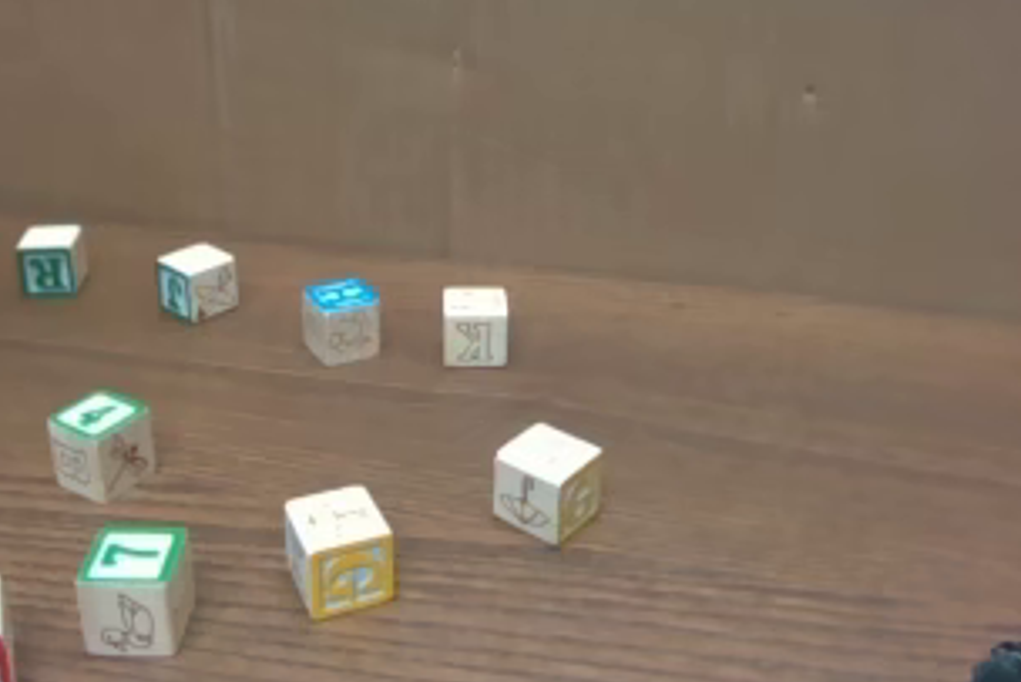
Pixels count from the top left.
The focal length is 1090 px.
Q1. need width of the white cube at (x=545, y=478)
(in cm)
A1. Approximately 3.9 centimeters

